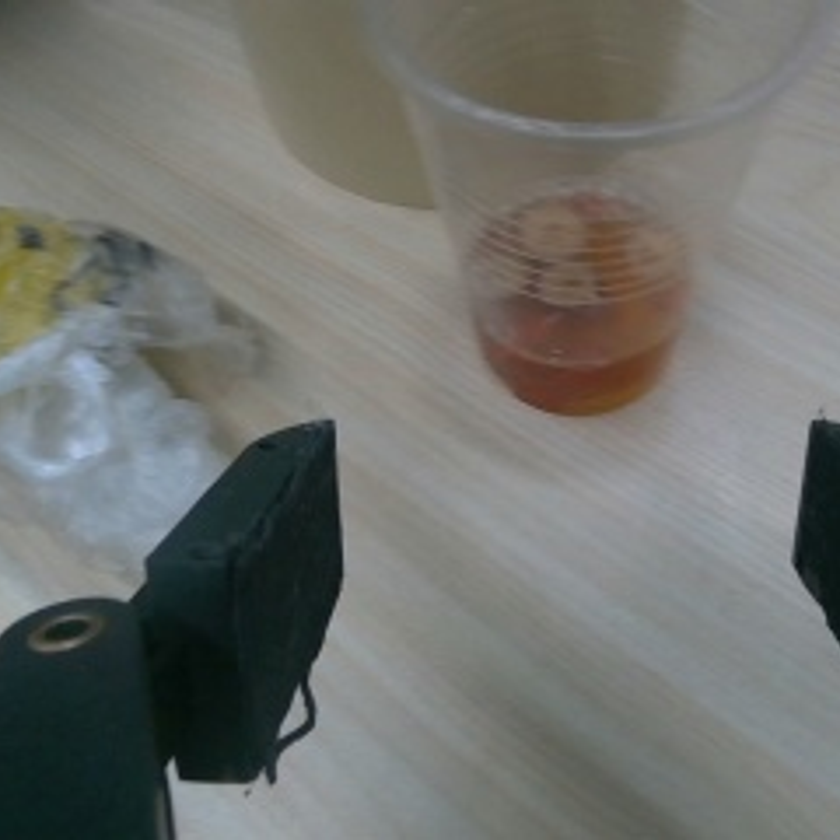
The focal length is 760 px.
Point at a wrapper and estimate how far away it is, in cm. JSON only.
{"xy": [68, 376], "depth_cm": 15.3}
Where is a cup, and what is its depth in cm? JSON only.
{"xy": [586, 211], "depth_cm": 11.8}
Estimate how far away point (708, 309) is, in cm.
19.7
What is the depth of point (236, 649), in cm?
6.6
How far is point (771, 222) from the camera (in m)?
0.21
